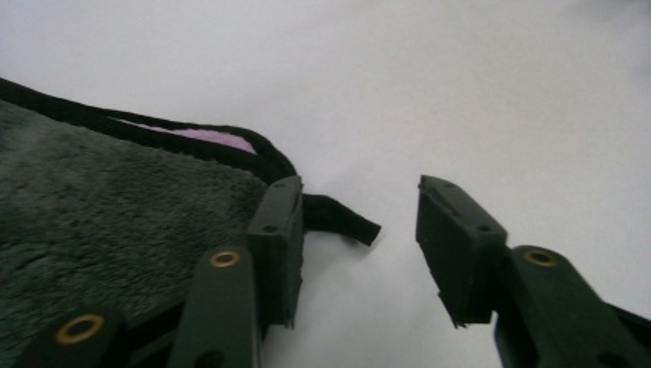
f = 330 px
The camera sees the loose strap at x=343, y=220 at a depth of fourteen centimetres.
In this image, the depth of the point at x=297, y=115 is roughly eighteen centimetres.
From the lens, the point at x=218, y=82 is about eighteen centimetres away.
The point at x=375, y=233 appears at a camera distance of fourteen centimetres.
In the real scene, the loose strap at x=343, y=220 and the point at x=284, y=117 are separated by seven centimetres, point to point.
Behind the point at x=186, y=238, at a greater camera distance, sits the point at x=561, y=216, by seven centimetres.
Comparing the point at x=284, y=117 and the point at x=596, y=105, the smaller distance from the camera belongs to the point at x=284, y=117.
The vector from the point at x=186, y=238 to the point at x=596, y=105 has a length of twenty-five centimetres.
